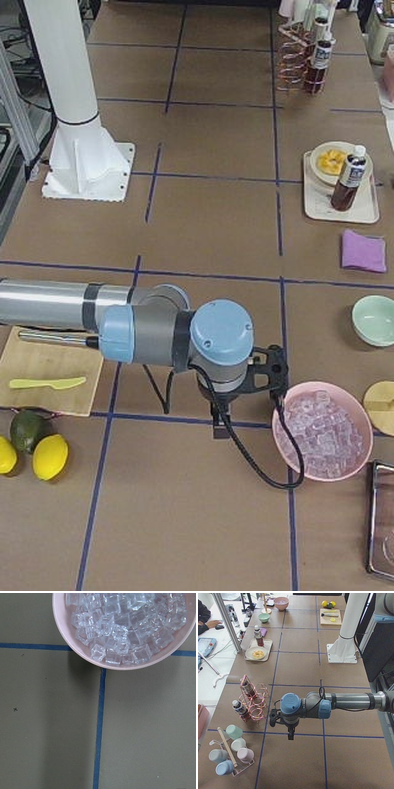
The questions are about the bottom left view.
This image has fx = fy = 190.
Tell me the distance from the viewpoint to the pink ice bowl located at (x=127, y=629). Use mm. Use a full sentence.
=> The camera sees the pink ice bowl located at (x=127, y=629) at a depth of 292 mm.
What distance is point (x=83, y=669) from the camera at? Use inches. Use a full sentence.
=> The camera sees point (x=83, y=669) at a depth of 14 in.
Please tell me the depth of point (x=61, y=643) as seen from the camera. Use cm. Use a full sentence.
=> The camera is separated from point (x=61, y=643) by 37 cm.
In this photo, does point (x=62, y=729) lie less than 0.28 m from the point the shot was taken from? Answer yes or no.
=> No.
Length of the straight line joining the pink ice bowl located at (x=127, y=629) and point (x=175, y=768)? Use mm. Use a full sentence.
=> Measured point to point, the pink ice bowl located at (x=127, y=629) and point (x=175, y=768) are 262 mm apart.
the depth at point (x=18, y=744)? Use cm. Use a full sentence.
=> The depth of point (x=18, y=744) is 37 cm.
